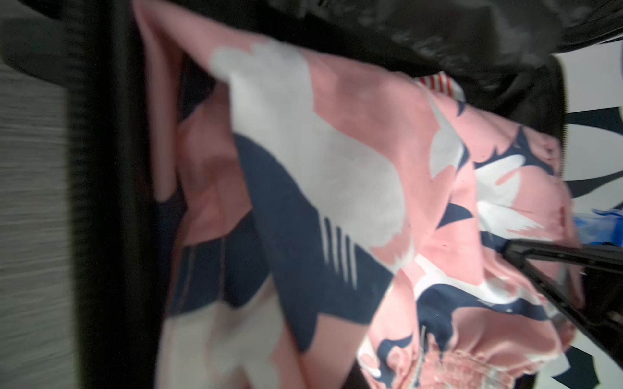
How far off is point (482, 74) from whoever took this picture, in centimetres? 20.1 cm
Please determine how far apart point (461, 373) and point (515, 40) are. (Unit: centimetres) 23.6 cm
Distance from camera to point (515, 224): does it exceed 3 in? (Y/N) Y
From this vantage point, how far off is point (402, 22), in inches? 5.5 in
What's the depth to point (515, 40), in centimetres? 16.8 cm
